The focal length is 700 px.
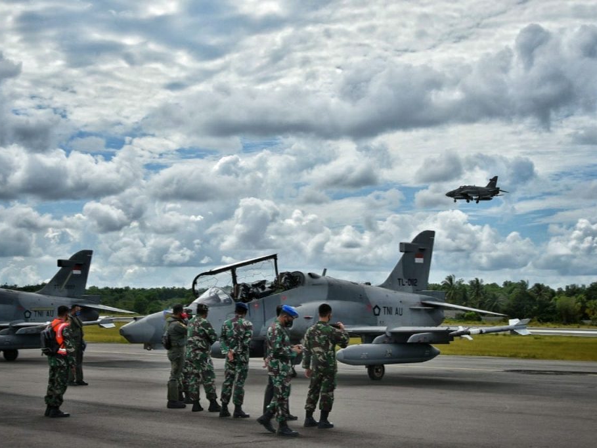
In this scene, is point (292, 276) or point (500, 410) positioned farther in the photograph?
point (292, 276)

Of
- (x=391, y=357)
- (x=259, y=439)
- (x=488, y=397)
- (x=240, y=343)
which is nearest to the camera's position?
(x=259, y=439)

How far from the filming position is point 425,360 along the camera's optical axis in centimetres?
2065

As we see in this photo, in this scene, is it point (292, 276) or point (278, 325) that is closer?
point (278, 325)

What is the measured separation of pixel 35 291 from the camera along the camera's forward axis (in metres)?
35.1

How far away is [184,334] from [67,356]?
2099 mm

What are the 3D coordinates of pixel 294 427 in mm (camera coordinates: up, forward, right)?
(-3140, 10829, -60)

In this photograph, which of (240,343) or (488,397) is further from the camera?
(488,397)

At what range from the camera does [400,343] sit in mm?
20149

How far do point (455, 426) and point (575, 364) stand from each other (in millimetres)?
18764

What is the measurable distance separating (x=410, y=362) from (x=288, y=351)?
34.1ft

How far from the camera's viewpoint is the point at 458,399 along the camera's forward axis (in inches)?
593

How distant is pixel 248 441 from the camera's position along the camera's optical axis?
9.41 metres

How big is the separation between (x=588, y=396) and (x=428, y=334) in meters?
4.94

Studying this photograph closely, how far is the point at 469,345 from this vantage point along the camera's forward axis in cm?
4367

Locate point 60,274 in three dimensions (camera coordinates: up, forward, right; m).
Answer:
(-2.64, 37.05, -12.46)

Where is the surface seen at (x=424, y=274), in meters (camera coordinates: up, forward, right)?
(-1.90, 26.42, 4.75)

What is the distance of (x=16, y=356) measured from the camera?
28453mm

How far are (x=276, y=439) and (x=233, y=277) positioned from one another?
1095 cm

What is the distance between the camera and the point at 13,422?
11.0m

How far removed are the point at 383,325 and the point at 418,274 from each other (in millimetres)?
4034

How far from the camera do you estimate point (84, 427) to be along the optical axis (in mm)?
10497

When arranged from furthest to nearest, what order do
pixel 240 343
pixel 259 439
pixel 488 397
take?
1. pixel 488 397
2. pixel 240 343
3. pixel 259 439
